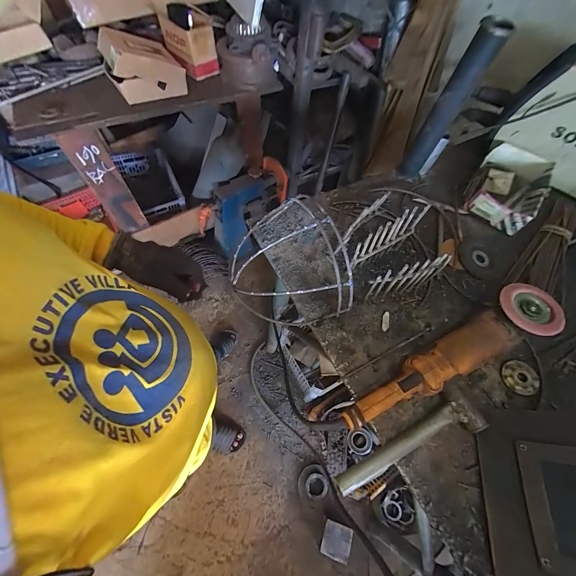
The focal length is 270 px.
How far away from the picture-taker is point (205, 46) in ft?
3.023

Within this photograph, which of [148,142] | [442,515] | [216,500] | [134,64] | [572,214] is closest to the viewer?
[442,515]

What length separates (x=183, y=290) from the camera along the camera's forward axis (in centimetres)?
46.4

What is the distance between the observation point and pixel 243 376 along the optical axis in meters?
1.261

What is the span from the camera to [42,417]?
16.7cm

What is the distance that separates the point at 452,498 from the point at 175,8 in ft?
4.989

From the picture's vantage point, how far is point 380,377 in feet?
1.476

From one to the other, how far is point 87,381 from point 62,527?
3.50 inches

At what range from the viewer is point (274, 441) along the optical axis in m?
1.151

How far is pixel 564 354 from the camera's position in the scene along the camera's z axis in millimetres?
484

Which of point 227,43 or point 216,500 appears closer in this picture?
point 227,43

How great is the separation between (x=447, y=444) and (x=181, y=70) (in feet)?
4.121

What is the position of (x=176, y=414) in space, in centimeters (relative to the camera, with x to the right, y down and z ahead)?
(-12.3, 14.0, 29.9)

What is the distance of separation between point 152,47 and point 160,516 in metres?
1.694

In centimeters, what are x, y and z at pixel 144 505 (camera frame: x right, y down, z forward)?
(-13.5, 20.4, 25.3)

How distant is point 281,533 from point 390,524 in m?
0.402

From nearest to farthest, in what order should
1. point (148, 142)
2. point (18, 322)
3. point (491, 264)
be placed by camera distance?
point (18, 322) < point (491, 264) < point (148, 142)

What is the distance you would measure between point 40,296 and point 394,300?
503 millimetres

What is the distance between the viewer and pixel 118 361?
0.816 ft

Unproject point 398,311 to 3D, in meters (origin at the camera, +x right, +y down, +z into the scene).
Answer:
(0.207, 0.043, 0.509)

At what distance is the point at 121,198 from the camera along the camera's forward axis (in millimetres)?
1090

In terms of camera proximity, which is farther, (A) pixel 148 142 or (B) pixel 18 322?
(A) pixel 148 142

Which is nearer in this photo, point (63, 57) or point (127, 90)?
point (127, 90)
